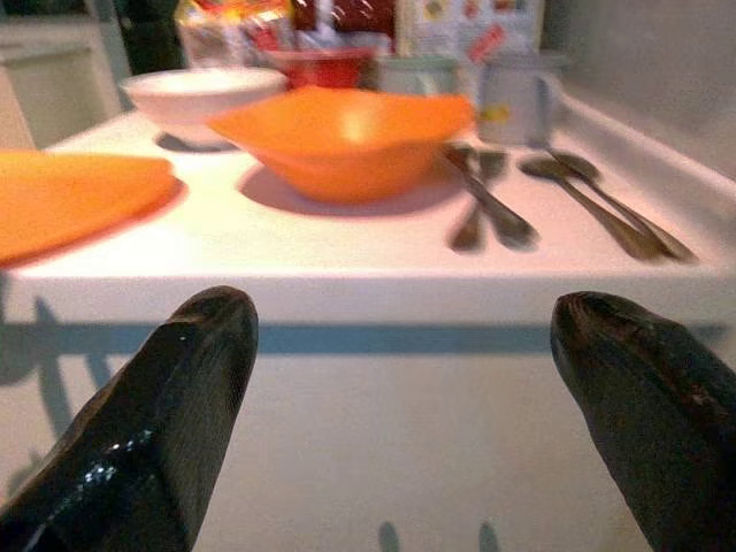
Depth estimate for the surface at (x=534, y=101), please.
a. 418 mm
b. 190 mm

a

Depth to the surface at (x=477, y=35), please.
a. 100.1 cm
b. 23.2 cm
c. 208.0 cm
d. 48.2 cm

d

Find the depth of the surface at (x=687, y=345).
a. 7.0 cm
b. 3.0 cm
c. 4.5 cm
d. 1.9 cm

a

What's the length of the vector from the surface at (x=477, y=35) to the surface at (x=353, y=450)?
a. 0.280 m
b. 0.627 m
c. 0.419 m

c

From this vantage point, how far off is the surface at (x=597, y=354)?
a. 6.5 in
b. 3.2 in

b

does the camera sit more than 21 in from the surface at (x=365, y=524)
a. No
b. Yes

a

